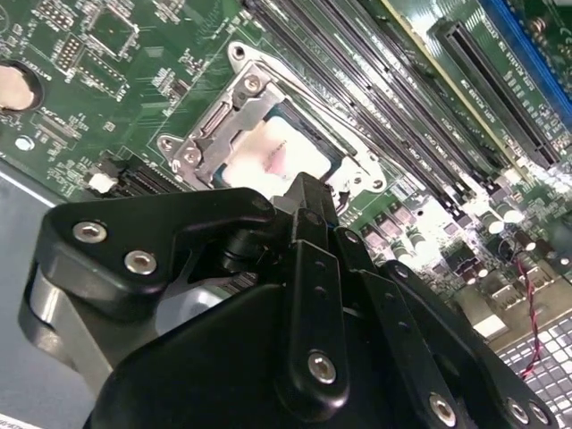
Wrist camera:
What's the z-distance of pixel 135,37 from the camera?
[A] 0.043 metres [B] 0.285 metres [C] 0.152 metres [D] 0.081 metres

[C] 0.152 metres

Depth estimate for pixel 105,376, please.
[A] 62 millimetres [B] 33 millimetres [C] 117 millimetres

[A] 62 millimetres

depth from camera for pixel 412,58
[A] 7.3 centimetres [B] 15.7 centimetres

[B] 15.7 centimetres

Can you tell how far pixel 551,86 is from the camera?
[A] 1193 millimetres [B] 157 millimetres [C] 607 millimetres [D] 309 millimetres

[B] 157 millimetres

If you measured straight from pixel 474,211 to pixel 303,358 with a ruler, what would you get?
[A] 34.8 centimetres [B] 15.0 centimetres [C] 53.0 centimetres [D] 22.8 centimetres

[B] 15.0 centimetres

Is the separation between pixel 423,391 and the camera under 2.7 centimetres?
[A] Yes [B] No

[B] No

